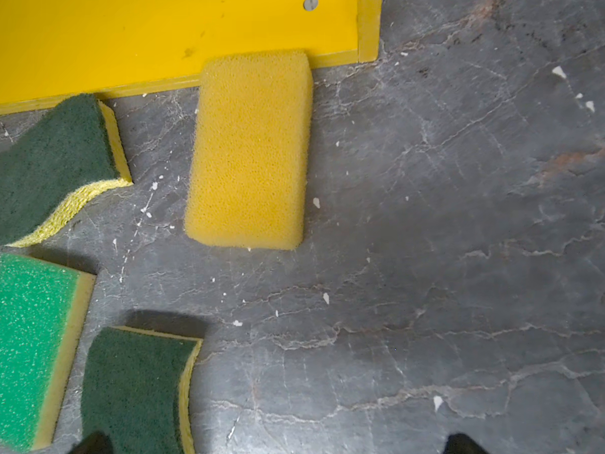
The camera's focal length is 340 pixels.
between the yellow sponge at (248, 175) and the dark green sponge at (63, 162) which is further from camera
the dark green sponge
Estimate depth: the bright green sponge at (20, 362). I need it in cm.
23.0 centimeters
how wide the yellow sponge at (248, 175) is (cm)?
7.0 centimeters
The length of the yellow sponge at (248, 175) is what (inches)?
4.5 inches
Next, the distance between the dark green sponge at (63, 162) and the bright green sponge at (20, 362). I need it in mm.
132 millimeters
